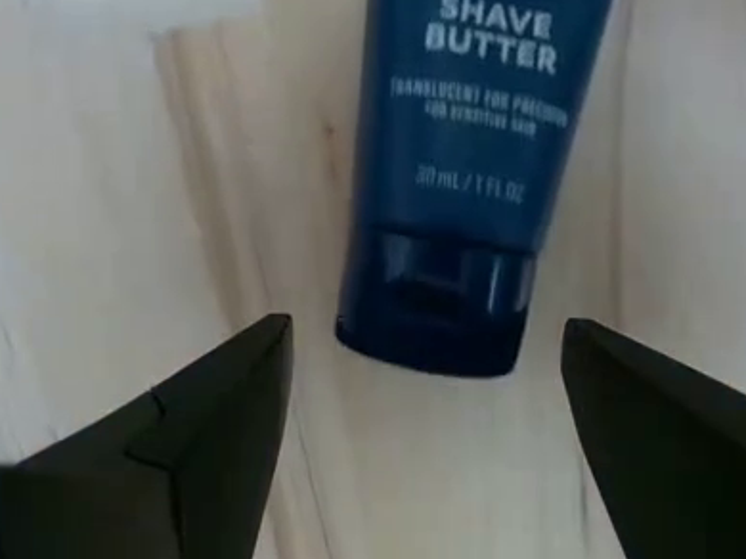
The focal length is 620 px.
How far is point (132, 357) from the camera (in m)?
0.119
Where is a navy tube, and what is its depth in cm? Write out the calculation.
Pixel: (494, 119)
Opposite edges: (360, 114), (573, 135)
Size in the image = sqrt((573 - 360)**2 + (135 - 114)**2) = 214 px
Real size ~ 3.2 cm
Distance from the camera = focal length * real size / size in the image = 620 * 3.2 / 214 = 9.3 cm
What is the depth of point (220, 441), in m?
0.071
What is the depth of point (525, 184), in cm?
8.9
